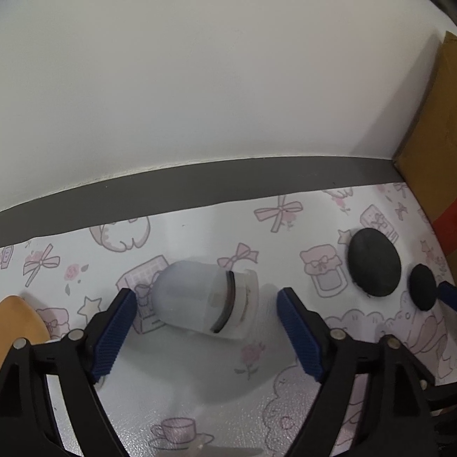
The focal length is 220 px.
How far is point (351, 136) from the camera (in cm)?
17.5
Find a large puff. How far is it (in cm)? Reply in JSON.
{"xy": [373, 262], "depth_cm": 11.4}
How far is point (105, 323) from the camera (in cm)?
7.8
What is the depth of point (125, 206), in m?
0.157
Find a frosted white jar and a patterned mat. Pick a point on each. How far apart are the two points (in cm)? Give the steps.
Frosted white jar: at (202, 299), depth ≈ 10.4 cm
Patterned mat: at (219, 387), depth ≈ 9.3 cm
Gap in the image plane ≈ 5.0 cm
Depth gap = 10.4 − 9.3 = 1.1 cm
Total distance = √(gap in the image plane² + depth gap²) = √(5.0² + 1.1²) = 5.1 cm
